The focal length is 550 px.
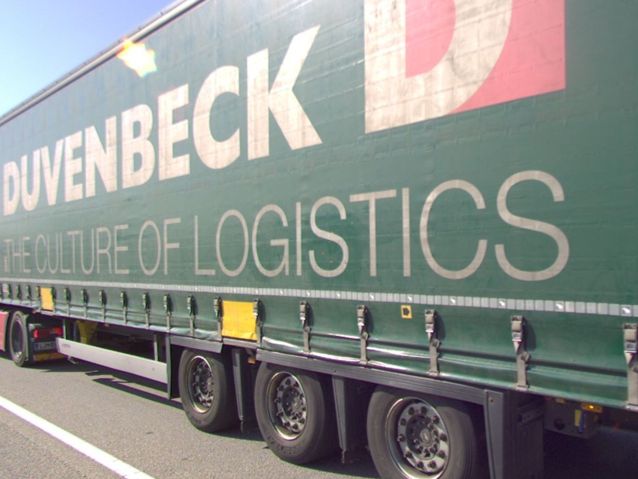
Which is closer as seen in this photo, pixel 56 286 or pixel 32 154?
pixel 56 286

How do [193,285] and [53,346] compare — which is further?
[53,346]

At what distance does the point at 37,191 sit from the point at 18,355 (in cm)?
265

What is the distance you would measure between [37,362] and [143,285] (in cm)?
375

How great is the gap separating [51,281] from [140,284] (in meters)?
3.03

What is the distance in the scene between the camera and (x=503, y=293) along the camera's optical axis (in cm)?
273

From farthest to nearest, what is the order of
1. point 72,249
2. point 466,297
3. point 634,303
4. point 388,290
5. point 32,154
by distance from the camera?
point 32,154 > point 72,249 > point 388,290 > point 466,297 > point 634,303

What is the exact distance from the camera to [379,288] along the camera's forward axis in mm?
3363

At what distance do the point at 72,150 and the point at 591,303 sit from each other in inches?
273

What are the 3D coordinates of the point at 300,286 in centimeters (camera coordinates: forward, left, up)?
(408, 12, -34)

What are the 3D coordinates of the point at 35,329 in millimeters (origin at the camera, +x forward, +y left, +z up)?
(8878, 4212, -1335)

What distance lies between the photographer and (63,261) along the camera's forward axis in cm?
765

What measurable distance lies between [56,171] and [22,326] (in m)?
2.97

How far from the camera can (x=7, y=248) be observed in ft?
32.1

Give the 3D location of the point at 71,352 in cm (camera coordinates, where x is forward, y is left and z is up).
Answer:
(902, 377, -172)

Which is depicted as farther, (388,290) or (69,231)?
(69,231)

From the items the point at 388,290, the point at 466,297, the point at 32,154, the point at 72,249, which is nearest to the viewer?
the point at 466,297

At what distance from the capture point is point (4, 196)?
9.84m

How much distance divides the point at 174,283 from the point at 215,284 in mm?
740

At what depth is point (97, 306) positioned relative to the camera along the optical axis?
6595 millimetres

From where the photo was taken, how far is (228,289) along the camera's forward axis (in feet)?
15.5

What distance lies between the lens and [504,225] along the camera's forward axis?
9.23 feet

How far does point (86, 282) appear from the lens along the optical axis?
24.3 feet
